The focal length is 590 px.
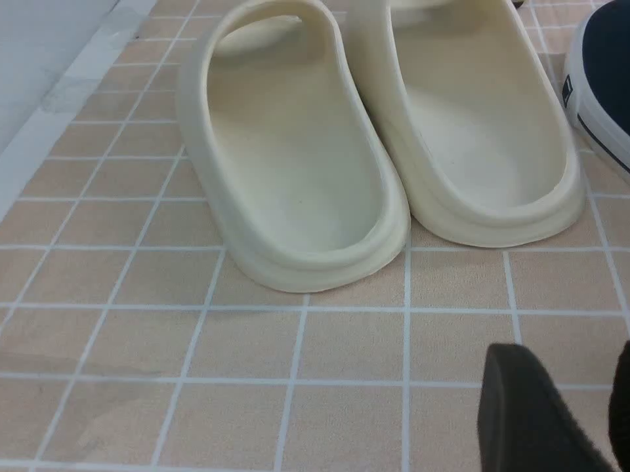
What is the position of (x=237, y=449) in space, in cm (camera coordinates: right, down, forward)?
(-3.0, 8.4, 23.4)

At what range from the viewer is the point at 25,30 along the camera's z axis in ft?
1.889

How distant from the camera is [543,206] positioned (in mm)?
274

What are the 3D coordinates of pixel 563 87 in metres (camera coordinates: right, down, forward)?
(0.157, -0.094, 0.370)

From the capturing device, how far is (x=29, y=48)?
548 millimetres

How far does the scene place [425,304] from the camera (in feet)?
0.897

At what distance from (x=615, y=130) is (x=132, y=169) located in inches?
11.11

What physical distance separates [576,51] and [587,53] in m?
0.011

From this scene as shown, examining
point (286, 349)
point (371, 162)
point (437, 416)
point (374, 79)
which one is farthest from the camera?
point (374, 79)

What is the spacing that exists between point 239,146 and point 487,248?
152mm

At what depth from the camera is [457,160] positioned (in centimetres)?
31.8

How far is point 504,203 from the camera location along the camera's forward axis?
28.8 cm

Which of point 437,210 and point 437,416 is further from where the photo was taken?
point 437,210

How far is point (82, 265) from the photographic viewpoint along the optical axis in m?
0.320

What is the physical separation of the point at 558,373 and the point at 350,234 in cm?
11.1

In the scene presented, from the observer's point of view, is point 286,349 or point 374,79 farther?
point 374,79

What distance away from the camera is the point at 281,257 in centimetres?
27.0

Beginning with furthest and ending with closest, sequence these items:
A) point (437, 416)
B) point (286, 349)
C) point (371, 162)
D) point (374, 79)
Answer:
point (374, 79) > point (371, 162) > point (286, 349) > point (437, 416)

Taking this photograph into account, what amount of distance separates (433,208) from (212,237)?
119 millimetres

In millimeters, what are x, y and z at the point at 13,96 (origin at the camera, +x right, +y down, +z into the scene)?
(-241, -112, 490)

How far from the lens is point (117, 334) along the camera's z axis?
283 mm

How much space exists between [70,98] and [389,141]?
10.19 inches

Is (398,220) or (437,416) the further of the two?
(398,220)
